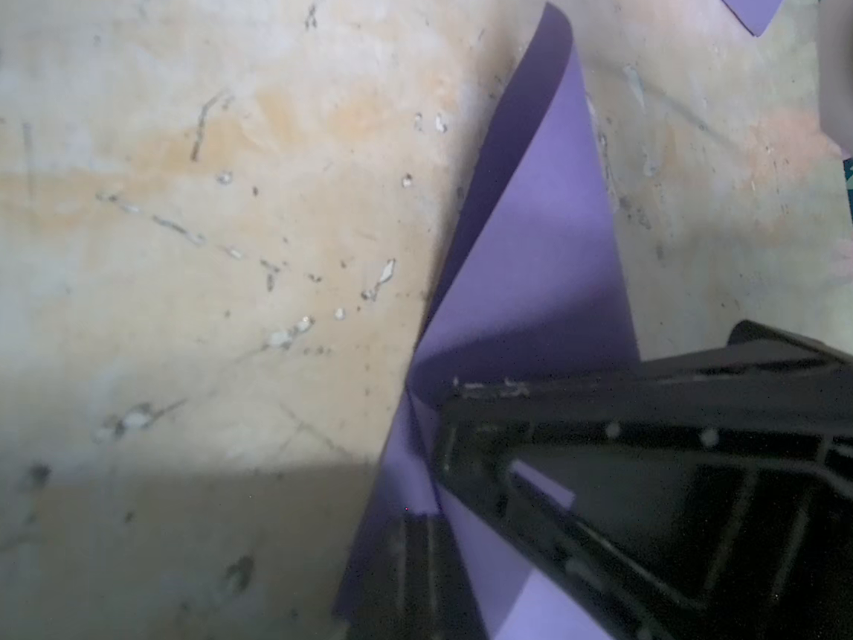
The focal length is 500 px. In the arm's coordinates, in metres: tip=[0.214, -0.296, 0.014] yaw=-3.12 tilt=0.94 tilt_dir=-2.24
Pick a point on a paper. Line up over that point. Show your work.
Paper: at (537, 242)
Going straight down, the gripper lands at: (400, 529)
Error right in the picture: about 0.024 m
Error up in the picture: about 0.056 m
Picture right, in the arm's axes = (cos(yaw), sin(yaw)) = (cos(-3.12), sin(-3.12)) = (-1.000, -0.022)
Picture up, in the arm's axes = (-sin(yaw), cos(yaw)) = (0.022, -1.000)
Move = error right * picture right + error up * picture up = 0.024 * (-1.000, -0.022) + 0.056 * (0.022, -1.000) = (-0.023, -0.057) m
Target = tip + move = (0.214, -0.296) + (-0.023, -0.057) = (0.191, -0.353) m
Distance to move = sqrt((-0.023)^2 + (-0.057)^2) = 0.061 m
Already lined up (within 0.02 m)? 0.061 >= 0.02, so no
